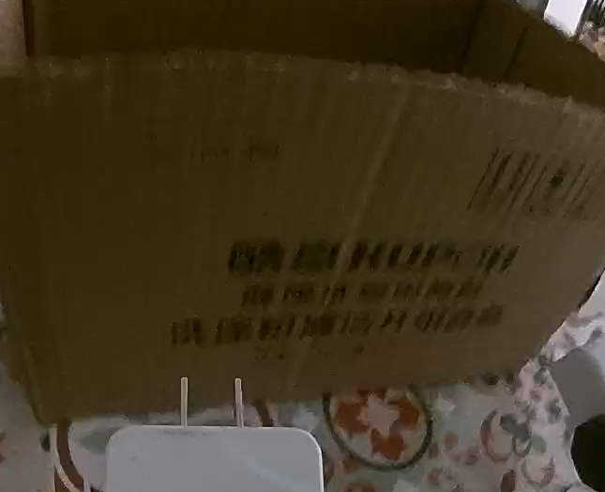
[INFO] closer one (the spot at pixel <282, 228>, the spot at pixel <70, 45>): the spot at pixel <282, 228>
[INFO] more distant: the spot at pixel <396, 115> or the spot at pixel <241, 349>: the spot at pixel <241, 349>
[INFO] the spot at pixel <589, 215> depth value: 7.4 inches
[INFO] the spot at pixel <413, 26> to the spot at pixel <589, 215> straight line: 5.6 inches
